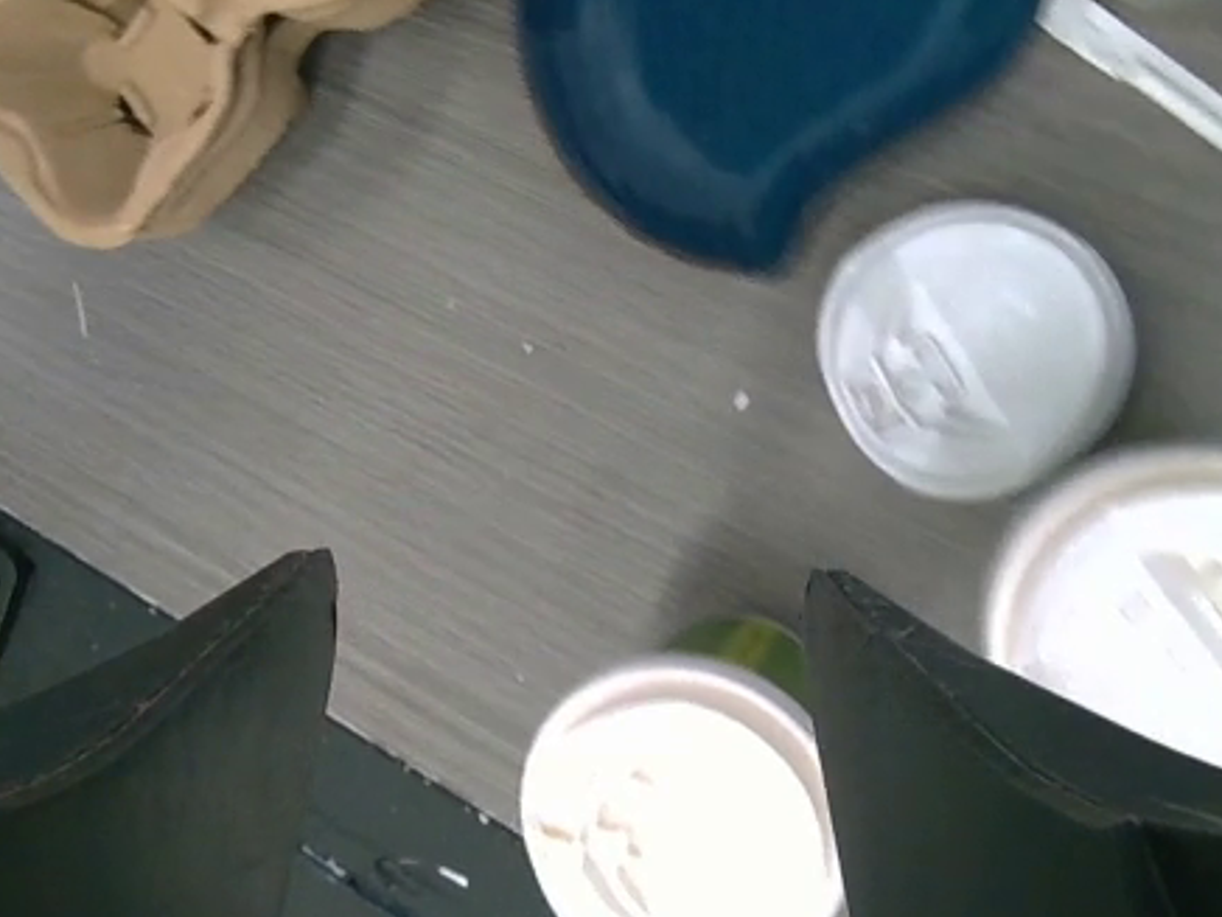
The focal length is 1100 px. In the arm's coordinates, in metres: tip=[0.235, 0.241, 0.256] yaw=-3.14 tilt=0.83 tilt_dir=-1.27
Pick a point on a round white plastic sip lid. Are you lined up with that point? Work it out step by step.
Round white plastic sip lid: at (1200, 595)
Going straight down, the gripper lands at: (793, 456)
Gap right in the picture ≈ 0.105 m
Gap up in the picture ≈ -0.019 m
Picture right, in the arm's axes = (cos(yaw), sin(yaw)) = (cos(-3.14), sin(-3.14)) = (-1.000, -0.002)
Picture up, in the arm's axes = (-sin(yaw), cos(yaw)) = (0.002, -1.000)
Move = gap right * picture right + gap up * picture up = 0.105 * (-1.000, -0.002) + (-0.019) * (0.002, -1.000) = (-0.105, 0.019) m
Goal = tip + move = (0.235, 0.241) + (-0.105, 0.019) = (0.130, 0.260) m
Length of the move = sqrt((-0.105)^2 + 0.019^2) = 0.107 m
Lined up (within 0.02 m)? 0.107 >= 0.02, so no
